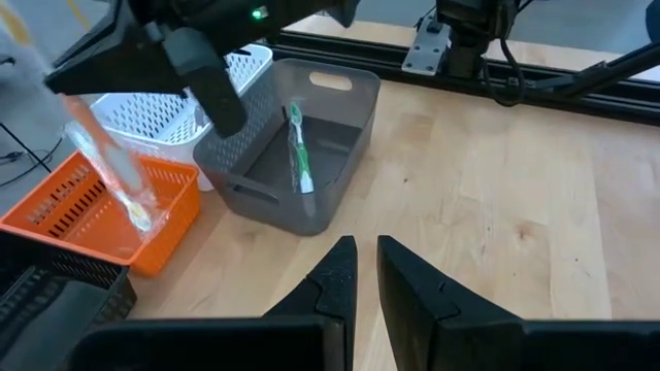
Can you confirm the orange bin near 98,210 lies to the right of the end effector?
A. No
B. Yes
A. No
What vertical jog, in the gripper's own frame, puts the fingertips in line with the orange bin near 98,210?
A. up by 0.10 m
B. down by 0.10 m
B. down by 0.10 m
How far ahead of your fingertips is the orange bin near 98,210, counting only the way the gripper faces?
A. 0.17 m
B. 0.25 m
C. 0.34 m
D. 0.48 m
B. 0.25 m
